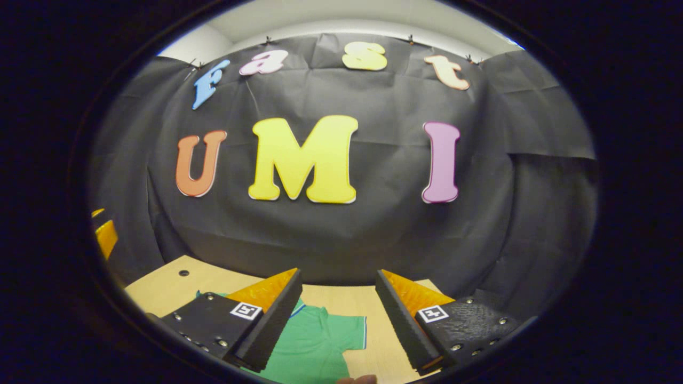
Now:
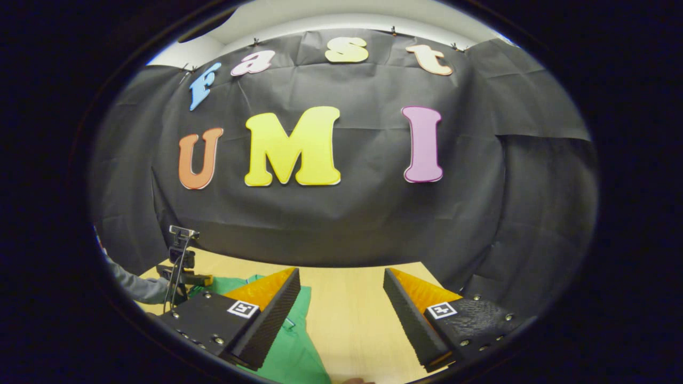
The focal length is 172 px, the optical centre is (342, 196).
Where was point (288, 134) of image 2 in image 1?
[300, 144]
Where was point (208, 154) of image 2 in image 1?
[209, 159]
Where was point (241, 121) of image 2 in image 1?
[248, 126]
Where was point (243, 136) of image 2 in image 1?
[249, 142]
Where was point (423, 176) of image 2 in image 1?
[440, 196]
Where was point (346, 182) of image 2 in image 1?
[361, 200]
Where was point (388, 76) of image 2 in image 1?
[406, 87]
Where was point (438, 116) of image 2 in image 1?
[457, 133]
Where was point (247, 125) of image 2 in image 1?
[255, 130]
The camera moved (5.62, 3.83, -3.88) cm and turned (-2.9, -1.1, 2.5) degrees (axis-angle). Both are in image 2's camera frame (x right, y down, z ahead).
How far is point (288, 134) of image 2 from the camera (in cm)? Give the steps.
Same point in image 1: (300, 144)
Lens distortion: too large to triangulate
Depth ~ 55.1 cm
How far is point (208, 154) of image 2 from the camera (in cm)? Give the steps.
Same point in image 1: (209, 159)
Lens distortion: too large to triangulate
Depth ~ 55.1 cm
